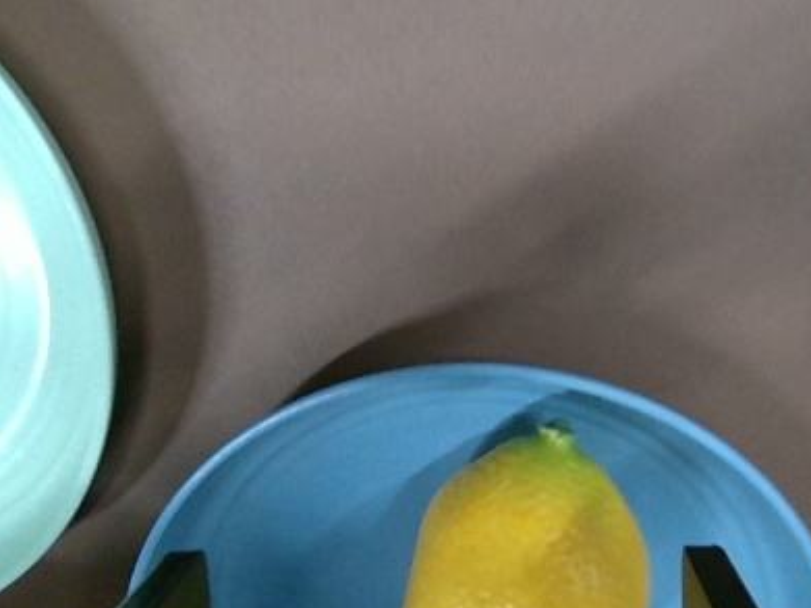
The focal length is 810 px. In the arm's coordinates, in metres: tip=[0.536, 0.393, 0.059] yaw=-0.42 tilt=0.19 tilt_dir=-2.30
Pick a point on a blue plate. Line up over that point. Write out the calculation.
Blue plate: pixel (299, 523)
Where the gripper would land: (470, 429)
Gap right in the image: about -0.051 m
Gap up in the image: about -0.034 m
Image right, in the arm's axes = (cos(yaw), sin(yaw)) = (cos(-0.42), sin(-0.42)) = (0.913, -0.408)
Image up, in the arm's axes = (-sin(yaw), cos(yaw)) = (0.408, 0.913)
Move = gap right * image right + gap up * image up = -0.051 * (0.913, -0.408) + (-0.034) * (0.408, 0.913) = (-0.060, -0.010) m
Target = tip + move = (0.536, 0.393) + (-0.060, -0.010) = (0.476, 0.383) m
Distance to move = sqrt((-0.060)^2 + (-0.010)^2) = 0.061 m
Lined up to begin with (within 0.02 m)? 0.061 >= 0.02, so no
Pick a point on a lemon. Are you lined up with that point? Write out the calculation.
Lemon: pixel (527, 606)
Where the gripper would land: (470, 429)
Gap right in the image: about 0.016 m
Gap up in the image: about -0.019 m
Image right, in the arm's axes = (cos(yaw), sin(yaw)) = (cos(-0.42), sin(-0.42)) = (0.913, -0.408)
Image up, in the arm's axes = (-sin(yaw), cos(yaw)) = (0.408, 0.913)
Move = gap right * image right + gap up * image up = 0.016 * (0.913, -0.408) + (-0.019) * (0.408, 0.913) = (0.007, -0.024) m
Target = tip + move = (0.536, 0.393) + (0.007, -0.024) = (0.543, 0.369) m
Distance to move = sqrt(0.007^2 + (-0.024)^2) = 0.025 m
Lined up (within 0.02 m)? 0.025 >= 0.02, so no
